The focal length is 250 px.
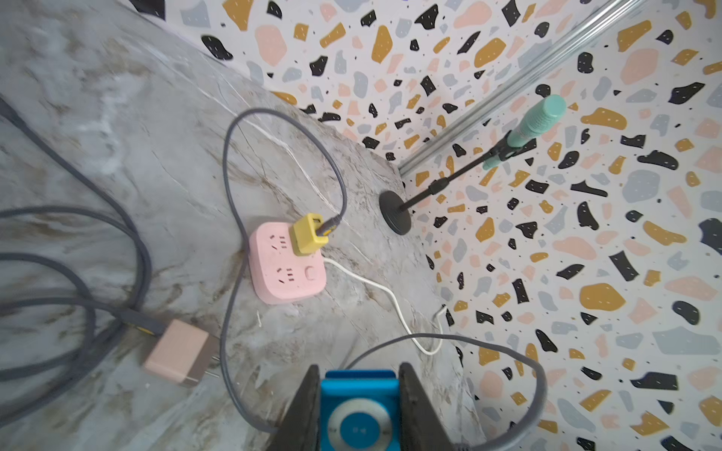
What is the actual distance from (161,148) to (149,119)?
0.04m

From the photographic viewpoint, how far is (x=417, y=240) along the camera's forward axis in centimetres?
68.2

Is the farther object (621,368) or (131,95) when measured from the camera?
(621,368)

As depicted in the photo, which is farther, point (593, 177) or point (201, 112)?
point (593, 177)

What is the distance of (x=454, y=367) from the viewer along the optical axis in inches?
22.07

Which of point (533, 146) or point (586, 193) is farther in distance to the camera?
point (533, 146)

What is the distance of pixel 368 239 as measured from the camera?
524 mm

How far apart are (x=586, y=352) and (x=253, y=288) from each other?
0.63 m

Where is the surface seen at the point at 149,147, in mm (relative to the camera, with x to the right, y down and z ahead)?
(-237, -94, 289)

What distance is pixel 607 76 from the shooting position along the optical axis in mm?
529

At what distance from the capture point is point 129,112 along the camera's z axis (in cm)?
28.9

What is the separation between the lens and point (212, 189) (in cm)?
32.4

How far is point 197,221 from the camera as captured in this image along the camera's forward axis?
0.29 m

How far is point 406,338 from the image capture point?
46.9 centimetres

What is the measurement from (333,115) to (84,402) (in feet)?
1.93

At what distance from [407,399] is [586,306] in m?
0.63

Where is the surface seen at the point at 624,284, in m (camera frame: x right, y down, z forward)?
(0.507, 0.087, 0.479)

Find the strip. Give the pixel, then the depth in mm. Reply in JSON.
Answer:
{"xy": [288, 273], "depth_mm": 319}

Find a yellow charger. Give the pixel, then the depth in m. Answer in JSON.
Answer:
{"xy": [308, 234], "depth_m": 0.317}
